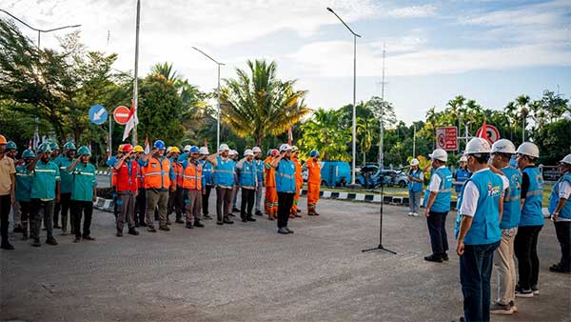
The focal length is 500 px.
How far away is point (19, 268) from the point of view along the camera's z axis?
7.79m

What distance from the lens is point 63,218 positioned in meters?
11.4

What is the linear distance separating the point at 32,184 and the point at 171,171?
10.8 ft

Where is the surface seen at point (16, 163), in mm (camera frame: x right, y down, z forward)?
(-6148, 54, 11398)

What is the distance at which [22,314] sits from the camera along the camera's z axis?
18.3ft

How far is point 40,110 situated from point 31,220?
896cm

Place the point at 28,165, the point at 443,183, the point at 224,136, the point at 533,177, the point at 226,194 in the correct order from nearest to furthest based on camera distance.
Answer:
the point at 533,177, the point at 443,183, the point at 28,165, the point at 226,194, the point at 224,136

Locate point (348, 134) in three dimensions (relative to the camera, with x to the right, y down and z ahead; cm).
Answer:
(531, -220, 4181)

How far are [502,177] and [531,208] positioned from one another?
174 centimetres

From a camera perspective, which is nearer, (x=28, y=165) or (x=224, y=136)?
(x=28, y=165)

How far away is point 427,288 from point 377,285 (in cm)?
70

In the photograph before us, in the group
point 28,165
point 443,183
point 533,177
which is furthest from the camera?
point 28,165

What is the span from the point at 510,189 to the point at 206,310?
3.98m

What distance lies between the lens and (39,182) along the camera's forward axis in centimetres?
983

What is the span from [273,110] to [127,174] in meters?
23.8

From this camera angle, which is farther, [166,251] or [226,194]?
[226,194]

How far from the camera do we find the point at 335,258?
8883 mm

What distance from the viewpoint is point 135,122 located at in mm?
16281

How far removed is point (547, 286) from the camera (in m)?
7.27

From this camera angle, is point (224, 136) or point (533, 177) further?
point (224, 136)

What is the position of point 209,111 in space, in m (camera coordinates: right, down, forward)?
(-7.72, -5.00, 50.88)

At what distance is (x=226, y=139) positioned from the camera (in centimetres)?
5091

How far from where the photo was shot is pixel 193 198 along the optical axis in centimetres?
1262
